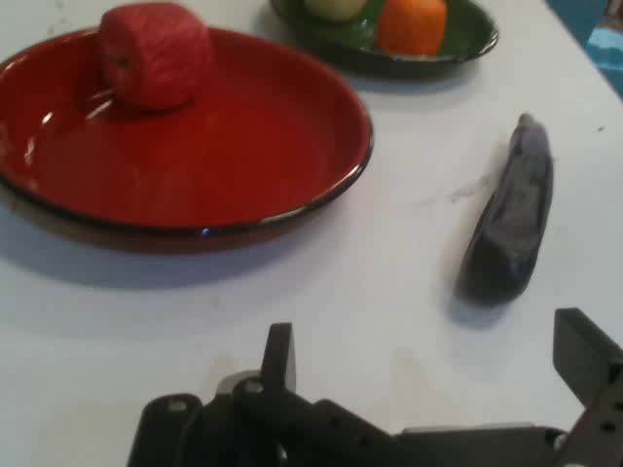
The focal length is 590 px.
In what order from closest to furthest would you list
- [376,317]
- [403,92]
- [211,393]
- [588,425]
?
[588,425], [211,393], [376,317], [403,92]

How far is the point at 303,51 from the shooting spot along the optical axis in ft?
1.778

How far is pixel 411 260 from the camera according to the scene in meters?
0.355

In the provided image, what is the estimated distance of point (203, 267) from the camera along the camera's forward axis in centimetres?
32.4

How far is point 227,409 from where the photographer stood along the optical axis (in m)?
0.129

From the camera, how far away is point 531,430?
0.367ft

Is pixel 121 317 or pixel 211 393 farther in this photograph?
pixel 121 317

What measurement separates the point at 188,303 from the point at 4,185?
0.105 metres

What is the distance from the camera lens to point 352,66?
52.4 centimetres

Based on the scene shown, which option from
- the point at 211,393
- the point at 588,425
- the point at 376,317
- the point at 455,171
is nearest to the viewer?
the point at 588,425

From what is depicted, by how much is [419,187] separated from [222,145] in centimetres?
14.0

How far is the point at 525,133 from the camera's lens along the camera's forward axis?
42.2cm

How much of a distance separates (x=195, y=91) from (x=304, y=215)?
0.173 meters

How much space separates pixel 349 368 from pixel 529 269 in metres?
0.114

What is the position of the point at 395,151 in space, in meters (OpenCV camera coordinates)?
(0.062, -0.061, 0.443)

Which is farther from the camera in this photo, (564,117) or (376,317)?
(564,117)

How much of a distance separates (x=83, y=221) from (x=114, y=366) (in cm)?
7.0

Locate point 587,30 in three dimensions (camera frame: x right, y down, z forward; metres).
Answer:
(0.570, -0.420, 1.233)

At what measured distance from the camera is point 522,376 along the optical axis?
30.4 centimetres

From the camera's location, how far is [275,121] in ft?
1.431

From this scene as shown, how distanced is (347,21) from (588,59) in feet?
0.852

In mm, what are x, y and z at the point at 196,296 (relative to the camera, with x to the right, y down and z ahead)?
(-61, 33, 308)

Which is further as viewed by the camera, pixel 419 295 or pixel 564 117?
pixel 564 117
